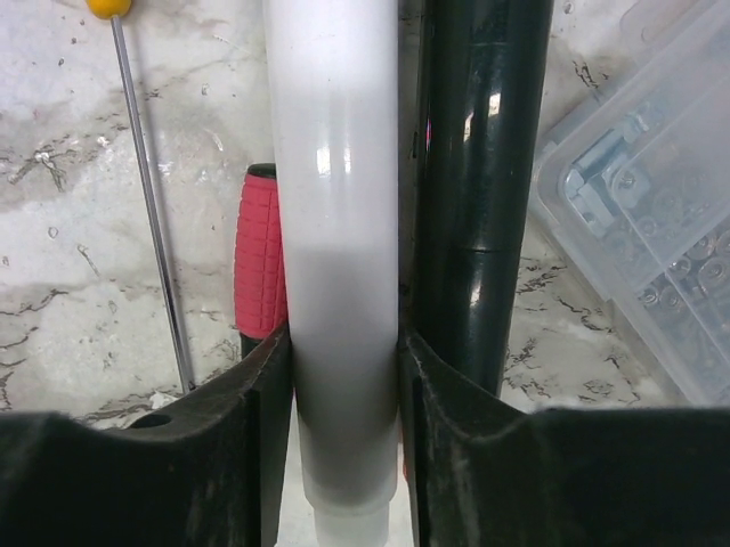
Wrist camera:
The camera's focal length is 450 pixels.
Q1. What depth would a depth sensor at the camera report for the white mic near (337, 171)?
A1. Approx. 10.9 centimeters.

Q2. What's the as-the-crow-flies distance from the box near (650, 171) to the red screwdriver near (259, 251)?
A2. Approx. 14.0 centimeters.

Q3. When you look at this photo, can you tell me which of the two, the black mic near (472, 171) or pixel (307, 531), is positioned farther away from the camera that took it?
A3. Pixel (307, 531).

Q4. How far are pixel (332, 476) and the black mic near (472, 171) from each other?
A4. Approx. 10.2 centimeters.

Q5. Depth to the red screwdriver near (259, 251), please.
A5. Approx. 13.9 centimeters.

